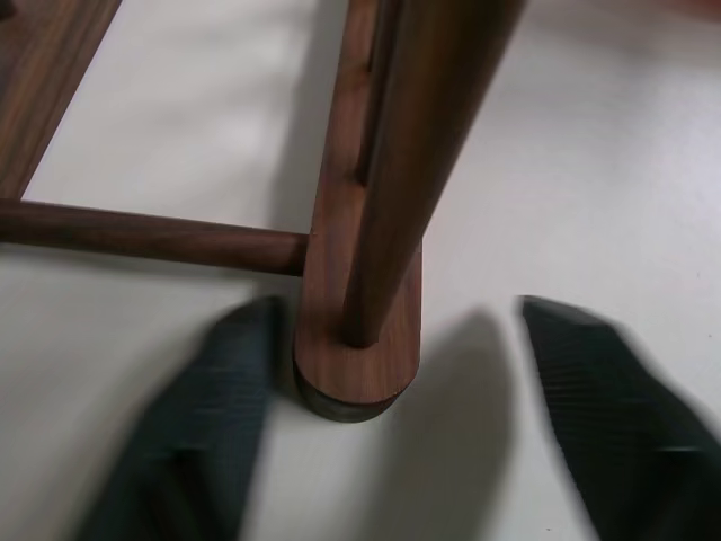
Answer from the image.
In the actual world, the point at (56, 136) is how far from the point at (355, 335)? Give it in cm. 10.3 centimeters
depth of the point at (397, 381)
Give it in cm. 8.8 centimeters
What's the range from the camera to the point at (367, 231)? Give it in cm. 6.1 centimeters
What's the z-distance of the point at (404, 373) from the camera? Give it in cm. 8.9 centimeters
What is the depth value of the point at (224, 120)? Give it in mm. 131 millimeters
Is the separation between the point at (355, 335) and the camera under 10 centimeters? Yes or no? Yes
